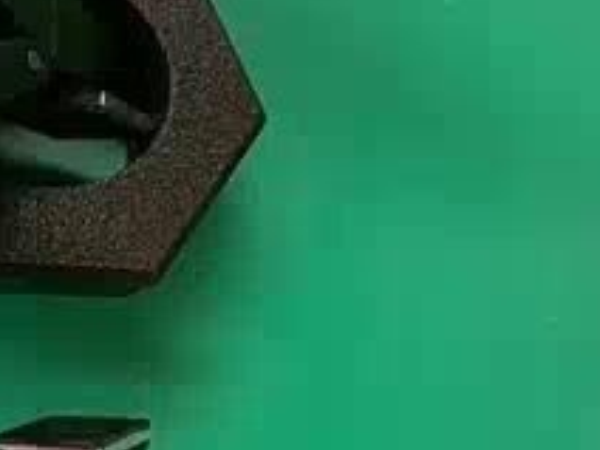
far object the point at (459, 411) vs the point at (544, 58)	The point at (544, 58).
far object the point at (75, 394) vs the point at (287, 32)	The point at (287, 32).
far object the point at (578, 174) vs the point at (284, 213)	The point at (578, 174).
